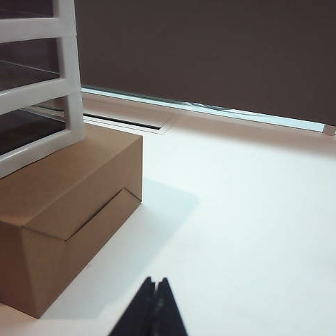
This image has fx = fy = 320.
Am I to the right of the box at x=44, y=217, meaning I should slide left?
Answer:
Yes
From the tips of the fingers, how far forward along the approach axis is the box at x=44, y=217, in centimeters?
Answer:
11.1 centimeters
